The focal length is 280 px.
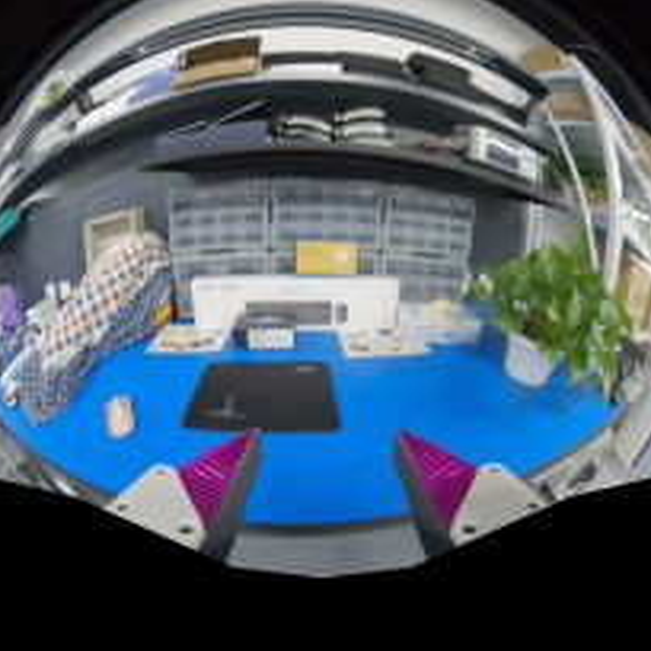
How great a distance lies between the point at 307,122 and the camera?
538mm

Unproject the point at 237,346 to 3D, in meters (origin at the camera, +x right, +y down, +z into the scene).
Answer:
(-0.207, 0.049, 0.637)

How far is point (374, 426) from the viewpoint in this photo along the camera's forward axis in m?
0.430

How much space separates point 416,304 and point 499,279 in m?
0.252

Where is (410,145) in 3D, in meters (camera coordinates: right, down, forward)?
(0.275, -0.584, 0.736)

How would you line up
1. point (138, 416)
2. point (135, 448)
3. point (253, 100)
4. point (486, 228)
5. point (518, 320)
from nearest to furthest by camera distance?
point (135, 448)
point (138, 416)
point (518, 320)
point (253, 100)
point (486, 228)

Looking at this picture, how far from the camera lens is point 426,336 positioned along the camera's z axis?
0.690 metres

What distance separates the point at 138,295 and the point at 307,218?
0.498 metres

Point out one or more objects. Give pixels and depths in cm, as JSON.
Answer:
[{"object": "blue table", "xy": [445, 400], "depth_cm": 48.5}]

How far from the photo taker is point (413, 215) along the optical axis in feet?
2.278

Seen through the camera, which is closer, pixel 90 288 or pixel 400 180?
pixel 90 288

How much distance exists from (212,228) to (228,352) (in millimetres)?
336

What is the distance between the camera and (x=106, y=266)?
1.902 feet

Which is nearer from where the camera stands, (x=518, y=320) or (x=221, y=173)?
(x=518, y=320)

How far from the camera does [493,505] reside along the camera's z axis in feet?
0.214

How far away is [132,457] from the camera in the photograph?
1.025ft

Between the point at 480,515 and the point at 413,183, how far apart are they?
939 millimetres

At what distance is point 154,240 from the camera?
27.06 inches
